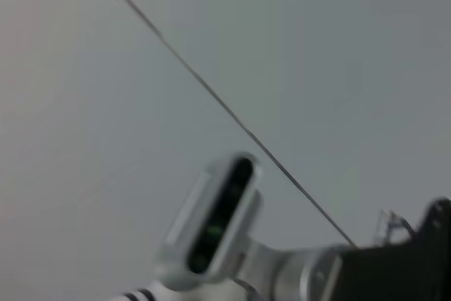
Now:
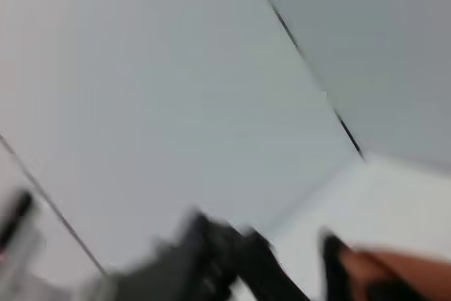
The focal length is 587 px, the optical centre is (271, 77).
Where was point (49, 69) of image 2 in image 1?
[266, 35]
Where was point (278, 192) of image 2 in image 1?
out of view
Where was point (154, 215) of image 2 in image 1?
[391, 177]
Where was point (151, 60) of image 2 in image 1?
[367, 12]
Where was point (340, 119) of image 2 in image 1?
out of view
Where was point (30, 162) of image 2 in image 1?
[261, 129]
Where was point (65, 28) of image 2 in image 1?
out of view
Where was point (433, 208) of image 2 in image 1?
out of view
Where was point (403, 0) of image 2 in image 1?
out of view
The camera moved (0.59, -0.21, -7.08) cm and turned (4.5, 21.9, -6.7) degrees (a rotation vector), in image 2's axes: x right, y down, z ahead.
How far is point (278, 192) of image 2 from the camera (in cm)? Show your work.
Same point in image 1: out of view, so can't triangulate
Estimated depth ≈ 89.3 cm
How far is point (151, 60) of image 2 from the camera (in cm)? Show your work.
Same point in image 1: (367, 12)
Lens distortion: small
Corrected for the turn = (367, 12) rotated by (-4.5, -21.9, 6.7) degrees = (144, 57)
Disparity in x = 144 - 151 = -7 px, too small to triangulate
Estimated depth ≈ 78.5 cm
